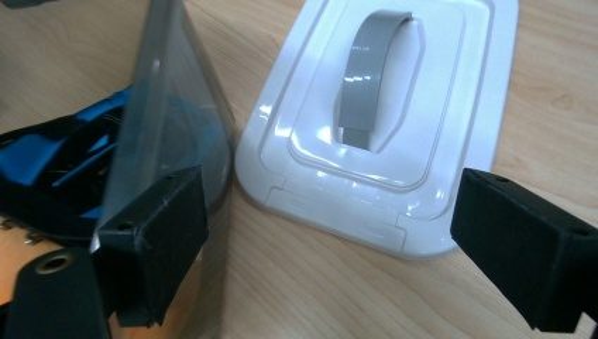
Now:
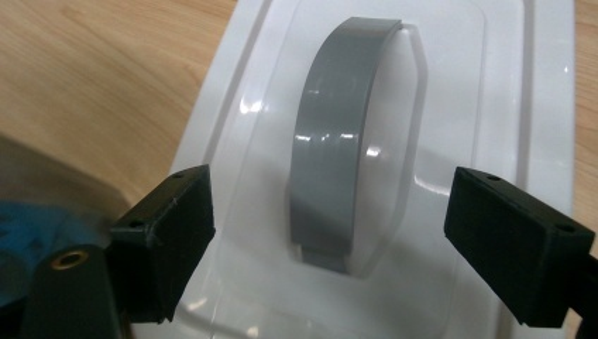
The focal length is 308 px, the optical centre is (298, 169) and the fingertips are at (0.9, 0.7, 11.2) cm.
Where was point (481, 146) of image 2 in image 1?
[454, 90]
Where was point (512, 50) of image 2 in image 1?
[479, 37]
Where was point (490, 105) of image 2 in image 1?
[462, 69]
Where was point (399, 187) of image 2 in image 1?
[400, 114]
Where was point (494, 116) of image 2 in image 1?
[463, 74]
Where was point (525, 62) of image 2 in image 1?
[485, 45]
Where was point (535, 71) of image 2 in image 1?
[490, 50]
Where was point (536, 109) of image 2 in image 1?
[488, 71]
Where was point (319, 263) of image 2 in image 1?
[352, 139]
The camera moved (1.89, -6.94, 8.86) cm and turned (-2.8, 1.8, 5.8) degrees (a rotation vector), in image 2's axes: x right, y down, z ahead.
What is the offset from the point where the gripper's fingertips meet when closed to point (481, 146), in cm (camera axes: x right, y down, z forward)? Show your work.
Match in image 1: (454, 90)
Lens distortion: small
With the camera's turn undone = (454, 90) rotated by (2.8, -1.8, -5.8) degrees = (435, 60)
Shift in y = 60 − 146 = -86 px
Pixels from centre = 60 − 169 = -109 px
Depth = (focal length × move down − pixels from centre × move ahead) / shift = (308 × (-6.94) − (-109) × 8.86) / (-86) = (-2137.52 − (-965.74)) / (-86) = -1171.78 / (-86) = 13.6 cm
Right of the camera = (x − centre x) × depth / focal length = (481 − 298) × 13.6 / 308 = 8.1 cm
Down from the camera = (y − centre y) × depth / focal length = (146 − 169) × 13.6 / 308 = -1.0 cm
From the fingertips = (right, down, depth) − fingertips = (8.1, -1.0, 13.6) − (0.9, 0.7, 11.2) = (7.2, -1.7, 2.4) cm
Would closing now pinch that exact spot? no
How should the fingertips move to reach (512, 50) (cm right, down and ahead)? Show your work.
Match in image 1: (479, 37)
Lens distortion: small
With the camera's turn undone = (479, 37) rotated by (2.8, -1.8, -5.8) degrees = (455, 4)
Shift in x = 455 − 512 = -57 px
Pixels from centre = 455 − 298 = 157 px
Depth = (focal length × move right − pixels from centre × move ahead) / shift = (308 × 1.89 − 157 × 8.86) / (-57) = (582.12 − 1391.02) / (-57) = -808.9 / (-57) = 14.2 cm
Right of the camera ≈ 10.0 cm
Down from the camera ≈ -5.6 cm
From the fingertips = (right, down, depth) − fingertips = (10.0, -5.6, 14.2) − (0.9, 0.7, 11.2) = (9.1, -6.3, 3.0) cm
Would closing now pinch that exact spot? no
